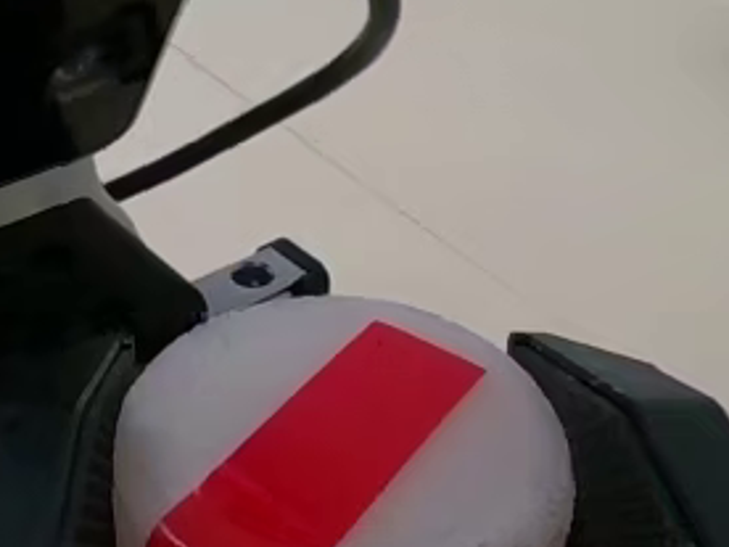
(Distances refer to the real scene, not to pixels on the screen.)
The distance from point <526, 387> to point <83, 492> is 3.8 centimetres.
Looking through the camera, point <83, 492> is about 6.9 centimetres away.
For point <709, 416> versus point <326, 188>, closer to the camera is point <709, 416>.
A straight line from point <360, 521> to point <14, 339> would be 6.9 centimetres long.
The camera's distance to point <526, 387> comes out to 8.9 centimetres.
